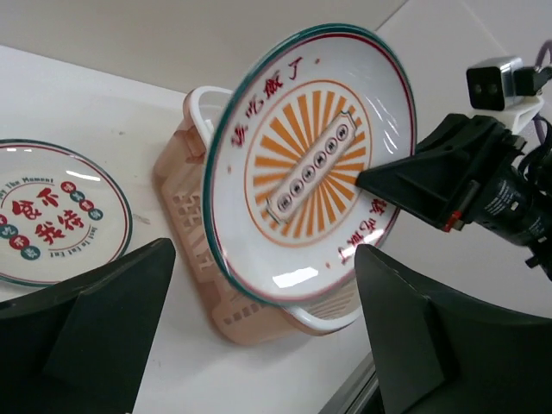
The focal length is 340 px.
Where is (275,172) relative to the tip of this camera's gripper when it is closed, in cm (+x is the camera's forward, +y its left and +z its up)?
(8.1, -0.6, 4.2)

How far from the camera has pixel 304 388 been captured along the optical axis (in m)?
0.551

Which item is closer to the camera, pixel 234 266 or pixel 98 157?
pixel 234 266

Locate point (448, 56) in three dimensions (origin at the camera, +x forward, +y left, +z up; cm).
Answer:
(80.7, -41.6, 37.0)

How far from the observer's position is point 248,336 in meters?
0.462

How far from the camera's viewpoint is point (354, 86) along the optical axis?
0.242m

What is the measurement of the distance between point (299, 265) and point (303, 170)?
74 mm

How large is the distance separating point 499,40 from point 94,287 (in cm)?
94.3

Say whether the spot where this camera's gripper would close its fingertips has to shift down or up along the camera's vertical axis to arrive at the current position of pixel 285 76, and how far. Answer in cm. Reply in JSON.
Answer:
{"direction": "up", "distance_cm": 9.6}

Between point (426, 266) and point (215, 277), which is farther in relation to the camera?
point (426, 266)

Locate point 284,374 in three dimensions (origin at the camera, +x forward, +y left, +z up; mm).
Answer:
(537, -13, -262)

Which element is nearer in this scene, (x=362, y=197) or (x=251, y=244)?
(x=251, y=244)

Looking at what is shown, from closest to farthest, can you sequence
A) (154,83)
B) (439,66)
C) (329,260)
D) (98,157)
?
(329,260) < (98,157) < (154,83) < (439,66)

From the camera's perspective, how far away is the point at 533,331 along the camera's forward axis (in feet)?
0.151

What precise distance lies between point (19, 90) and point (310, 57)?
476 millimetres

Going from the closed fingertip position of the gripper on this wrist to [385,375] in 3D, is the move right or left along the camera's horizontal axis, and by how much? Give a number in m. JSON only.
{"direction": "right", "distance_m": 0.041}

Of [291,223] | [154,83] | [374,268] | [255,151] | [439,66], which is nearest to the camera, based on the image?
[374,268]

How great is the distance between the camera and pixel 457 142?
0.925 ft

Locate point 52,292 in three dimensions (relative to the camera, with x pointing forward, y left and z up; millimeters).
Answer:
(86, 57, -21)

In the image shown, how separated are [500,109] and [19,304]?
356 millimetres

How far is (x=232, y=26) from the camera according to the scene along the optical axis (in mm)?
670

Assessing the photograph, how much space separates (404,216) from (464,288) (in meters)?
0.225

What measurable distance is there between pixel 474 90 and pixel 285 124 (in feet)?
0.692

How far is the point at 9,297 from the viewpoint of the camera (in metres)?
0.339

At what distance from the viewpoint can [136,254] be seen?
12.1 centimetres

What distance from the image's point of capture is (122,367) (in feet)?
0.341

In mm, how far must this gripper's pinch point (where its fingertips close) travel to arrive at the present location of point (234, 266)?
73
